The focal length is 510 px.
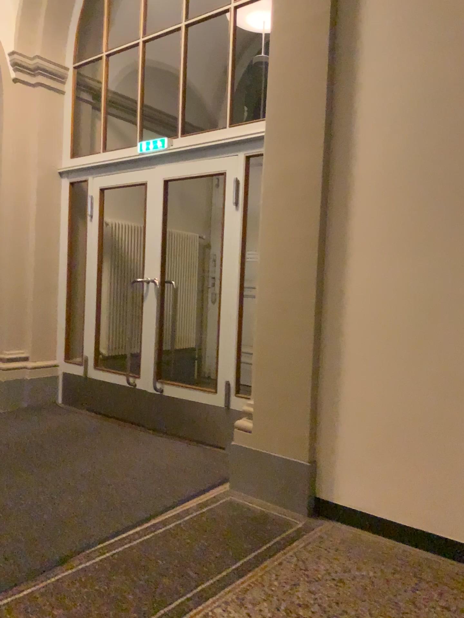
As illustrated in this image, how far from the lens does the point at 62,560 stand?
2211 mm

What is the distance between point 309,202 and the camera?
276 cm

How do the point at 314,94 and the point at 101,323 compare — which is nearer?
the point at 314,94

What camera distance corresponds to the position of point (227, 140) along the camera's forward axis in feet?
12.5

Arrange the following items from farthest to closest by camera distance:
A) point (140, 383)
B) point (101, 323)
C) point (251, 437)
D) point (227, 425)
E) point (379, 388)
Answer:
1. point (101, 323)
2. point (140, 383)
3. point (227, 425)
4. point (251, 437)
5. point (379, 388)

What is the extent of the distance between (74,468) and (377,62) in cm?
292

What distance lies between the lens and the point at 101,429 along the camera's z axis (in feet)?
13.5

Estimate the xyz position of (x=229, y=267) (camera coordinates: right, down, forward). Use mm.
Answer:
(-11, -252, 3768)

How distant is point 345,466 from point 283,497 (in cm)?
41

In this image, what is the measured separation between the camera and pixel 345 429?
272 centimetres

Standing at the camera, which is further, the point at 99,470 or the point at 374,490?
the point at 99,470

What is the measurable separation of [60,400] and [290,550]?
3075 millimetres

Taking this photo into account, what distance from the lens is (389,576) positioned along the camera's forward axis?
220 centimetres

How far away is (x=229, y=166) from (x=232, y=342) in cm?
130

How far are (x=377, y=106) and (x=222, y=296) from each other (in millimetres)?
1746

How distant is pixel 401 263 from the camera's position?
8.35 ft

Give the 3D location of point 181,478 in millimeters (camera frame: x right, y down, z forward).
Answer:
(-309, 1092, 3186)

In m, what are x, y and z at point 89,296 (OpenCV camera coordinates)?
(-1.31, -0.05, 4.76)

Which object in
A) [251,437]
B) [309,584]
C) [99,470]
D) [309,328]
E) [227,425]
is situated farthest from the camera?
[227,425]

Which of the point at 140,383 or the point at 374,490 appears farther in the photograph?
the point at 140,383

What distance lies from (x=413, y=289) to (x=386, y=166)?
2.09 ft

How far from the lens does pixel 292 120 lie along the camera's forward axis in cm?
282

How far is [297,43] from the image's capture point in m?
2.81
